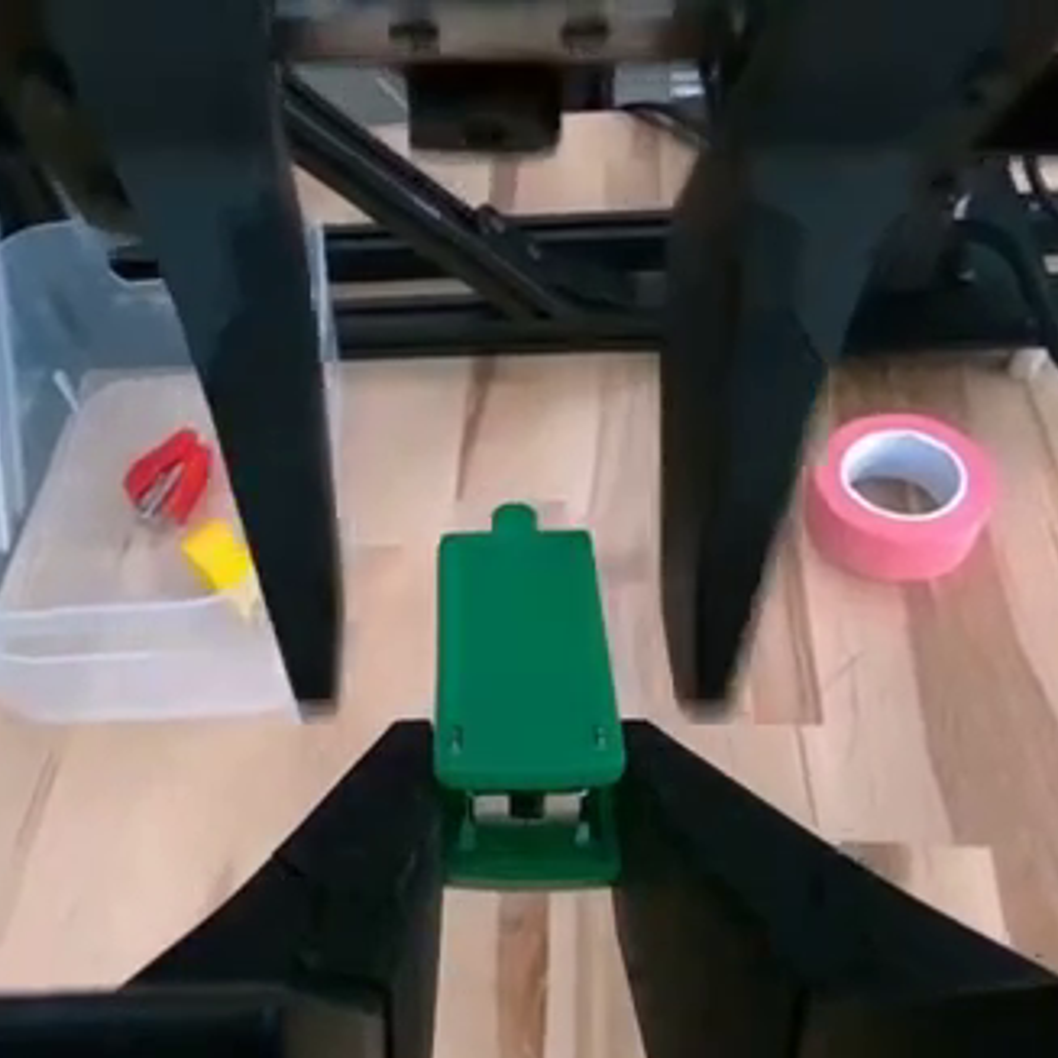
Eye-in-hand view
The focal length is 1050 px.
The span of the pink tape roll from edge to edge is 2.3 in.
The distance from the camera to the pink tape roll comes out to 14.3 in.
